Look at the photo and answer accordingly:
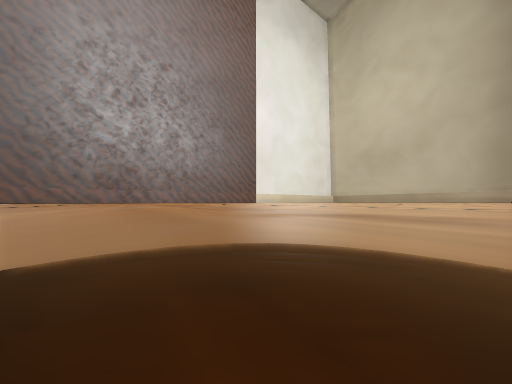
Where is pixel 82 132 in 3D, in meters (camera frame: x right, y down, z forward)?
(-0.691, -0.237, 0.757)

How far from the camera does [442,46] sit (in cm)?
178.4

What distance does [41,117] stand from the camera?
695 millimetres

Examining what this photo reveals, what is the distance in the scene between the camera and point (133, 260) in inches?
7.00

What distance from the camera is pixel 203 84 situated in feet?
3.436

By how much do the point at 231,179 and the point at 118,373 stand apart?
1069mm

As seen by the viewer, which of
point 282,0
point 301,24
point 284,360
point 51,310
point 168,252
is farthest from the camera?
point 301,24

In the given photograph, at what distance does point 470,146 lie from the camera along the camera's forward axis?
1619 millimetres

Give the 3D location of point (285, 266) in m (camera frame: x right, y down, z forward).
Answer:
(0.025, 0.063, 0.161)

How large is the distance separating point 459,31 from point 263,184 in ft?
7.303

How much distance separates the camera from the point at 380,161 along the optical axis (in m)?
2.196

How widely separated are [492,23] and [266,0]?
2.093 m

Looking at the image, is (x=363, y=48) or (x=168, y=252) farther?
(x=363, y=48)

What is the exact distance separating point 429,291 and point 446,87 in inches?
100.10

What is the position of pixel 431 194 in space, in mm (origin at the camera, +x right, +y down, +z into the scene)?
(1631, 23, 1766)

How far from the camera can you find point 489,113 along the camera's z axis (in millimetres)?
1539

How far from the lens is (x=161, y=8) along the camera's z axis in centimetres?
94.4

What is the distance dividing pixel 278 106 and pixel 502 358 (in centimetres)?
241.5

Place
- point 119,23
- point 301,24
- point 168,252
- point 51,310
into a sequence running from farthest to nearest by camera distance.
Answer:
point 301,24
point 119,23
point 168,252
point 51,310

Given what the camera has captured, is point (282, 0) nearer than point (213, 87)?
No

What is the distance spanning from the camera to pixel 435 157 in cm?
180.2

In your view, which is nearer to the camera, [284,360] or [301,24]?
[284,360]

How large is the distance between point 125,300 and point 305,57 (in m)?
3.150
